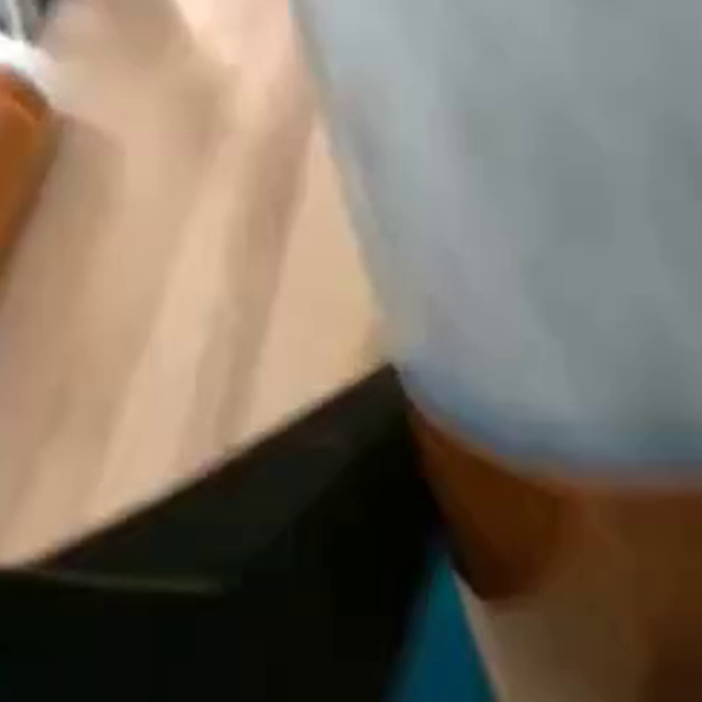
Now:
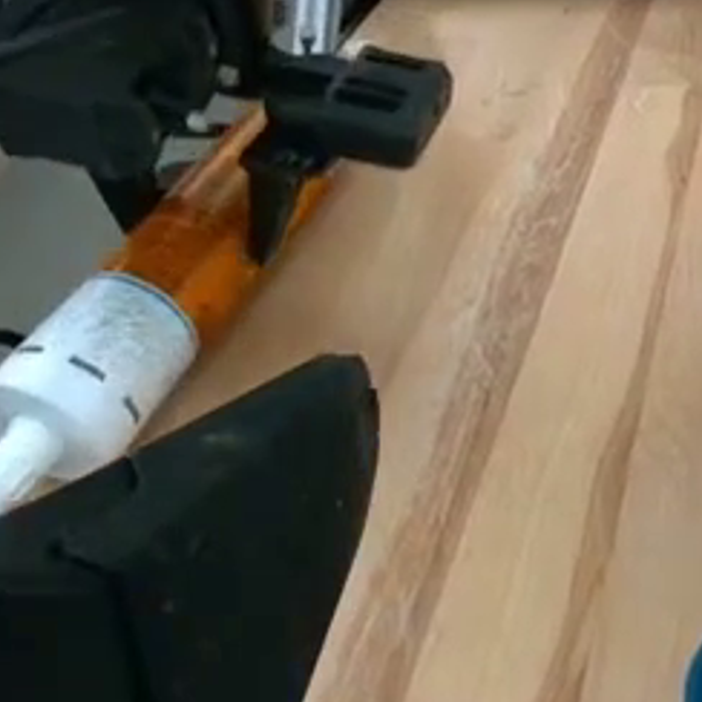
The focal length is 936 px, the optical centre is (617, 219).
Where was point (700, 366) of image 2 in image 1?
hidden
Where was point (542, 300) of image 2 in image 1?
[284, 234]
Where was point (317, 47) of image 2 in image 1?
[11, 29]
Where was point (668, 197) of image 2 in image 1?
hidden
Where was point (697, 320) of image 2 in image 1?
hidden
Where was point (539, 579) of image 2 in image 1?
hidden
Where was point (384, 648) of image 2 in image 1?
hidden
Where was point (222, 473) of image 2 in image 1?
on the gripper
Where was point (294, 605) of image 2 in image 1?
on the gripper
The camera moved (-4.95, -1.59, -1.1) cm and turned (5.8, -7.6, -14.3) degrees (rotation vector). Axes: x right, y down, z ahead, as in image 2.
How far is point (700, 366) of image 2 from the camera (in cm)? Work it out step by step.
Match in image 1: hidden, so can't triangulate
Estimated depth ≈ 33.1 cm
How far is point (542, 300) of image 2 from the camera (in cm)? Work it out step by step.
Match in image 1: (284, 234)
Lens distortion: small
Without the rotation = (284, 234) rotated by (-5.8, 7.6, 14.3) degrees = (411, 261)
Disparity in x = 411 - 542 = -131 px
Pixels from centre = 411 - 617 = -206 px
Depth = (focal length × move right - pixels from centre × move ahead) / disparity = (936 × (-4.95) - (-206) × (-1.1)) / (-131) = (-4633.2 - 226.6) / (-131) = -4859.8 / (-131) = 37.1 cm
